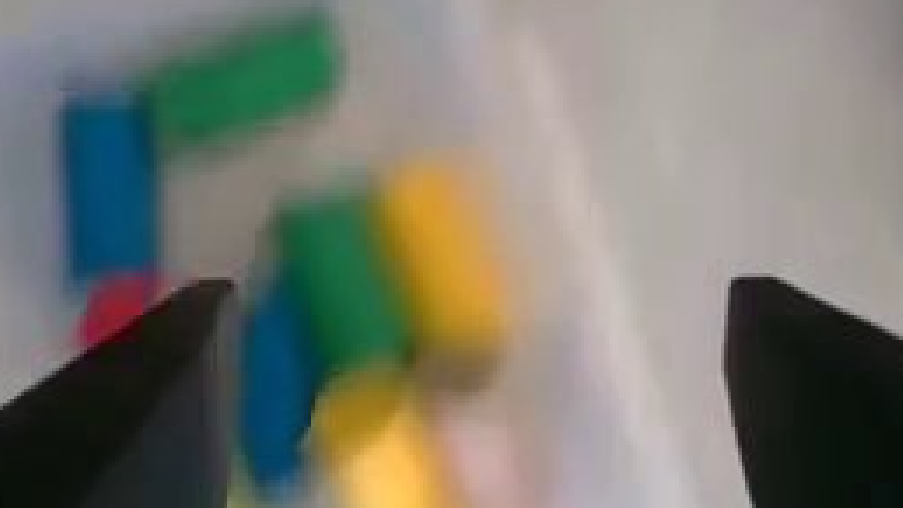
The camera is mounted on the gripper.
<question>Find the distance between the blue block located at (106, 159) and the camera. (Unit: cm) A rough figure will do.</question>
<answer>About 35 cm</answer>
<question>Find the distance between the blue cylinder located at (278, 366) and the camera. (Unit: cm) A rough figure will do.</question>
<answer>About 34 cm</answer>
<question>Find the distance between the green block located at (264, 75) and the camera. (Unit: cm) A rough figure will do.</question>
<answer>About 36 cm</answer>
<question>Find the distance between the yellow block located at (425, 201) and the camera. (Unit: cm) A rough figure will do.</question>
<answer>About 35 cm</answer>
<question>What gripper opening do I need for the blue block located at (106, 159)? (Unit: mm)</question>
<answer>About 28 mm</answer>
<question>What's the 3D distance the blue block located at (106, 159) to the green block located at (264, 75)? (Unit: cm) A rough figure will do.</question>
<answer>About 5 cm</answer>
